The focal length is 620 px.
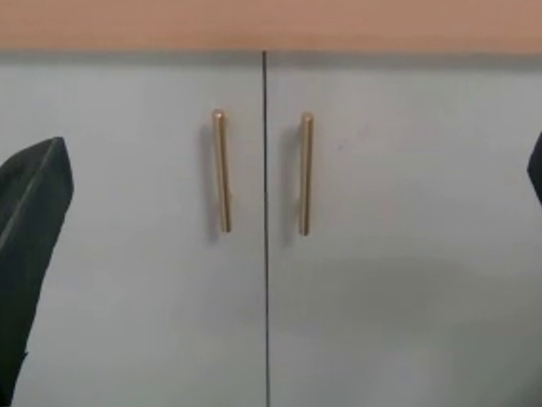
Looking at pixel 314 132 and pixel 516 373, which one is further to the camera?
pixel 516 373

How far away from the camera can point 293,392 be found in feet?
2.829

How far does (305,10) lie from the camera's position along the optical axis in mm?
507

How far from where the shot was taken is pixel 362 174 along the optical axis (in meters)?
0.585

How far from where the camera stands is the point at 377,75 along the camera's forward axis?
509 millimetres

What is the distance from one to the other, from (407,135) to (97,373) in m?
0.535

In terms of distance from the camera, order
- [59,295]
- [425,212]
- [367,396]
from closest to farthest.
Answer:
[425,212]
[59,295]
[367,396]

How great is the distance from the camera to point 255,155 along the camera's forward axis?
1.876 feet

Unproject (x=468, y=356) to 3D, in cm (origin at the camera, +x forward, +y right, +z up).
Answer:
(78.6, 24.2, -18.8)

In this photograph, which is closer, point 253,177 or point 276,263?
point 253,177

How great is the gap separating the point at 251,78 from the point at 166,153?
0.113m

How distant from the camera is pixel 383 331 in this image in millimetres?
758

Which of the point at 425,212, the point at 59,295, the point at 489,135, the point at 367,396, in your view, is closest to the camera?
the point at 489,135

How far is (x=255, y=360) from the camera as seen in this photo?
808mm

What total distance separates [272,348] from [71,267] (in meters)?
0.267

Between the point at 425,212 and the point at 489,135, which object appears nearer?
the point at 489,135

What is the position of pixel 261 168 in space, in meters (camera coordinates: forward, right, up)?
(0.583, -0.010, 0.033)

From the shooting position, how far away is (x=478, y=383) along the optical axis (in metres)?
0.826

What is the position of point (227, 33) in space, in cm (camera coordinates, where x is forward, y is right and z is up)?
(48.0, -3.4, 13.1)

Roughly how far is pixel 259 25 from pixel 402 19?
0.113 m

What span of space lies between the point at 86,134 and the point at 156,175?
0.075 meters

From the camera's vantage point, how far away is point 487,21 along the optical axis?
0.491 meters

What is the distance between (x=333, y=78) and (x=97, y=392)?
0.589m
